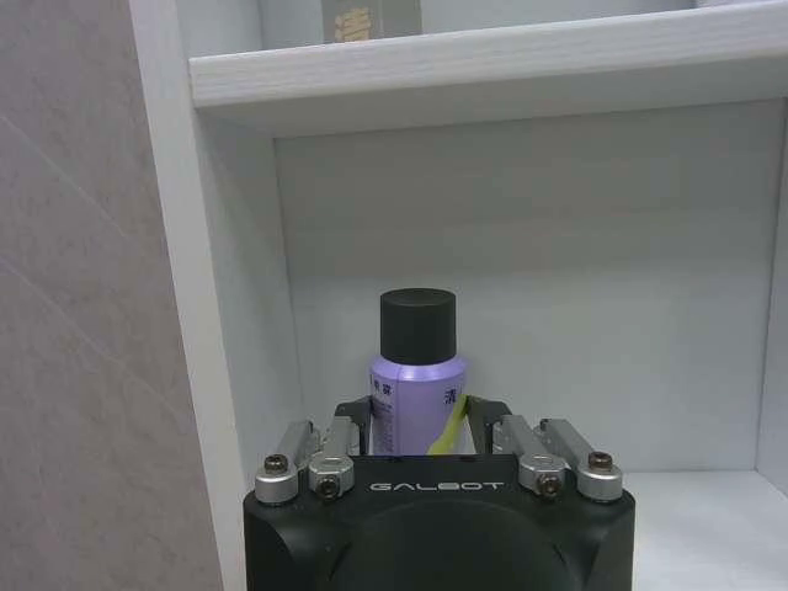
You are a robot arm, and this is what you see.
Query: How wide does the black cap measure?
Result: 33 mm
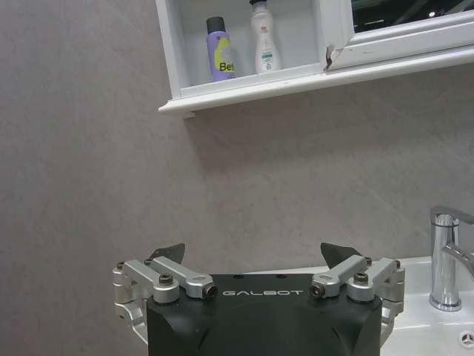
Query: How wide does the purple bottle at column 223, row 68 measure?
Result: 40 mm
